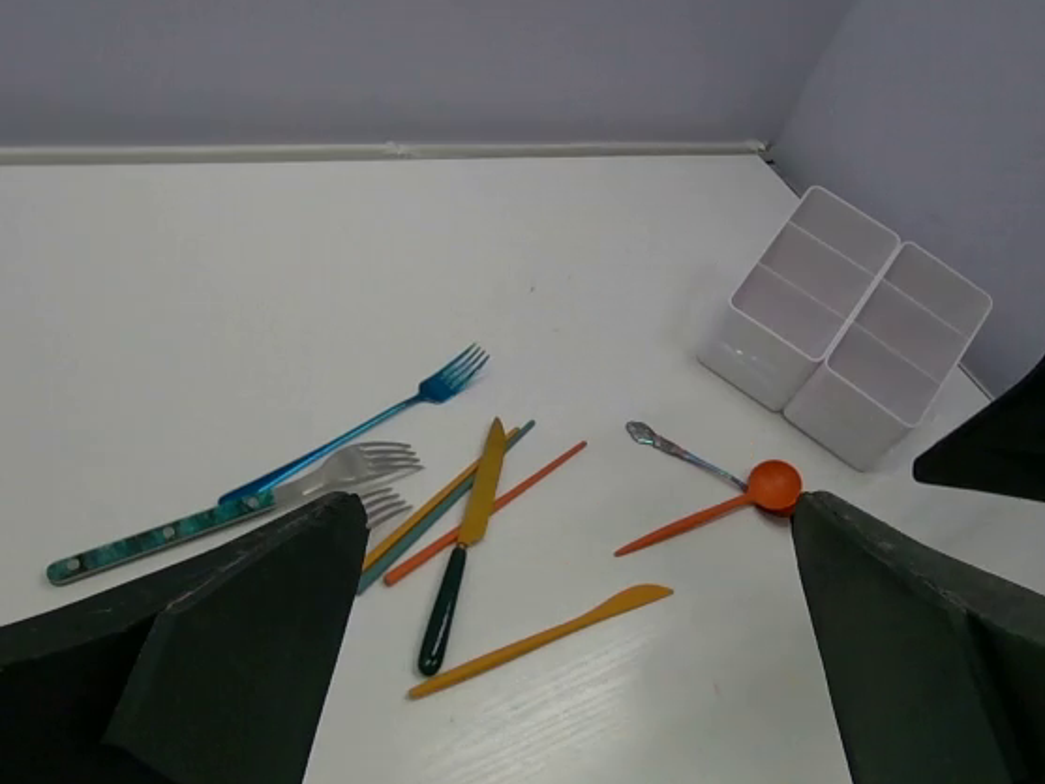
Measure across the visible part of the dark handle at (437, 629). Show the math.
Real span: about 8.1 cm
Edge pixels: (426, 676), (458, 546)
Apparent span = sqrt((458 - 426)^2 + (676 - 546)^2) = 134 px
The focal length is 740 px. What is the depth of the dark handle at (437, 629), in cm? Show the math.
Distance = focal length * real span / apparent span = 740 * 8.1 / 134 = 44.7 cm
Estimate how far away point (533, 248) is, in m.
0.69
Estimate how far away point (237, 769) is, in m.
0.10
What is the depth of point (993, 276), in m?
0.83
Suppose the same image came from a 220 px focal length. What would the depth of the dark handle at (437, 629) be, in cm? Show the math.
Distance = focal length * real span / apparent span = 220 * 8.1 / 134 = 13.3 cm
